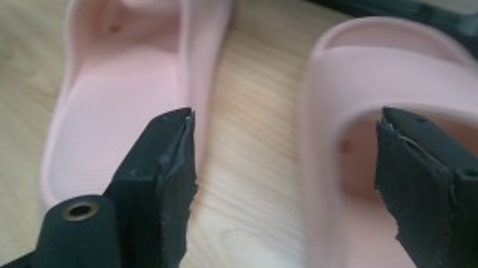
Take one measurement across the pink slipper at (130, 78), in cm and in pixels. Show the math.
Physical span ≈ 9.4 cm
Endpoints: (67, 68), (209, 91)
Span in pixels = √((209 − 67)² + (91 − 68)²) = 144 px
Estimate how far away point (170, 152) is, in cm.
8.1
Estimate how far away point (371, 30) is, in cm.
23.6
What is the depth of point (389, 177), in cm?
9.5
